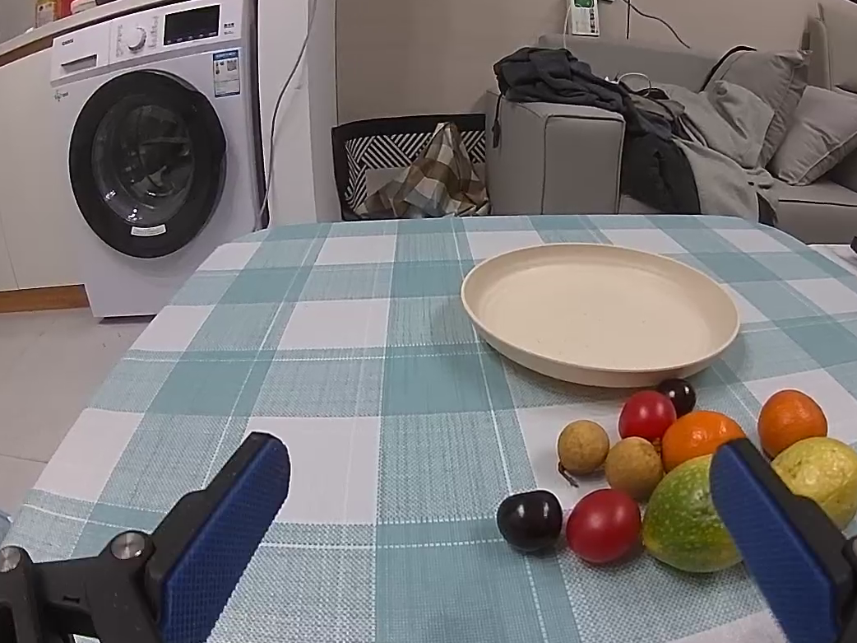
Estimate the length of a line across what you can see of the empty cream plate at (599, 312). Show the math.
Actual size: about 22.7 cm
Edges: (462, 305), (739, 327)
Size in the image = sqrt((739 - 462)^2 + (327 - 305)^2) = 278 px
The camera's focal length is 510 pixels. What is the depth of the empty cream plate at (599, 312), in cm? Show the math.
Distance = focal length * actual size / size in the image = 510 * 22.7 / 278 = 41.6 cm
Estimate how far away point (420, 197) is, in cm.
180.0
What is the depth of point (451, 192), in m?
1.871
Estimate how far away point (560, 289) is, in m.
0.469
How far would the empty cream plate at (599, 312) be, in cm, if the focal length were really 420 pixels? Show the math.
Distance = focal length * actual size / size in the image = 420 * 22.7 / 278 = 34.3 cm
